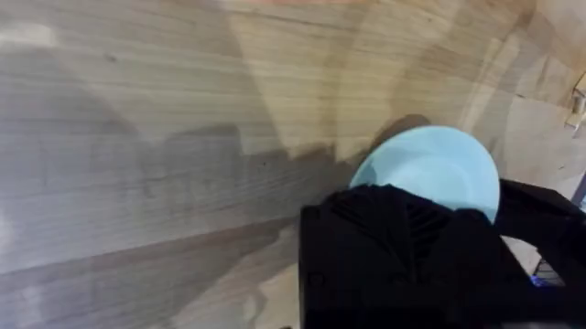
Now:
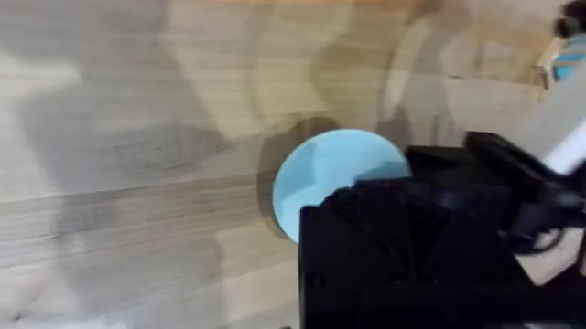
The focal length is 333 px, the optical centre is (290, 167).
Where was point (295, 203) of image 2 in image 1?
hidden
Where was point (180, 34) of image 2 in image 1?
[273, 2]
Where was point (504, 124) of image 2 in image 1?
[537, 148]
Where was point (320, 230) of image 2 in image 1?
on the gripper
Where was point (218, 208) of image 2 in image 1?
[269, 257]
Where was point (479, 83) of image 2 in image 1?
[533, 104]
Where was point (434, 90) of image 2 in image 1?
[500, 110]
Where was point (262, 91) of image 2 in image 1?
[351, 101]
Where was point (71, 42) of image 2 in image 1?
out of view
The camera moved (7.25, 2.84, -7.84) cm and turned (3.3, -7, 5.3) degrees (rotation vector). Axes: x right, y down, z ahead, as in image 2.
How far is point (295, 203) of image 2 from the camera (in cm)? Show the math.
Match in image 1: hidden, so can't triangulate
Depth by eye ≈ 27.8 cm
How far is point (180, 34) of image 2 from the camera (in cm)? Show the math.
Match in image 1: (273, 2)
Lens distortion: small
Corrected for the turn = (273, 2) rotated by (-3.3, 7, -5.3) degrees = (300, 26)
Disparity in x = 300 - 180 = 120 px
Pixels from centre = 300 - 290 = 10 px
Depth = (focal length * move right - pixels from centre * move ahead) / disparity = (333 * 7.25 - 10 * (-7.84)) / 120 = (2414.25 - (-78.4)) / 120 = 2492.65 / 120 = 20.8 cm
